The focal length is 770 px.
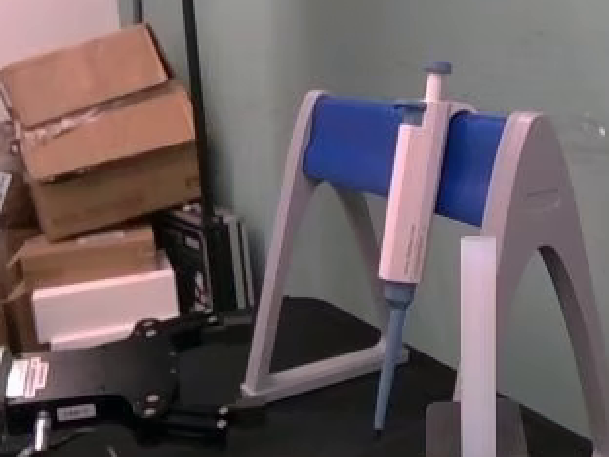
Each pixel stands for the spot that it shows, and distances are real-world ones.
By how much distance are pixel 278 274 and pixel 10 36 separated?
2.139m

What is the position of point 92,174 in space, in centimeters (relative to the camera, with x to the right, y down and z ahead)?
(-49.0, -13.1, 189.6)

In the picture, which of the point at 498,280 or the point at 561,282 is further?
the point at 561,282

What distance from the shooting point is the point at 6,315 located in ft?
7.113

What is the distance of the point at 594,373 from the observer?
497 mm

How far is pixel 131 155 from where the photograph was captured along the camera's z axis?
1874mm

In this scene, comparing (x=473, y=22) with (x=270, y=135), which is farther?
(x=270, y=135)

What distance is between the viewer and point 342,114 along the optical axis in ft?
2.084

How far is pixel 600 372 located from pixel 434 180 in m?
0.168

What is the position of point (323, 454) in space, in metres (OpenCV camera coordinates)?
(0.016, 0.175, 0.626)

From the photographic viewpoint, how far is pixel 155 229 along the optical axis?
2.085 m

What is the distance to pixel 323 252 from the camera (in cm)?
159.7

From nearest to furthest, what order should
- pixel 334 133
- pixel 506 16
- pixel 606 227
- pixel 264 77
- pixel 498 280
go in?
pixel 498 280
pixel 334 133
pixel 606 227
pixel 506 16
pixel 264 77

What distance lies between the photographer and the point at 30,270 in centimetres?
184.2

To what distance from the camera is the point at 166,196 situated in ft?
6.467

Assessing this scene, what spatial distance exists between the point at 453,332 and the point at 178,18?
130.0cm

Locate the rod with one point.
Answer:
(481,391)

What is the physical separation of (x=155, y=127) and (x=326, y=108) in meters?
1.296
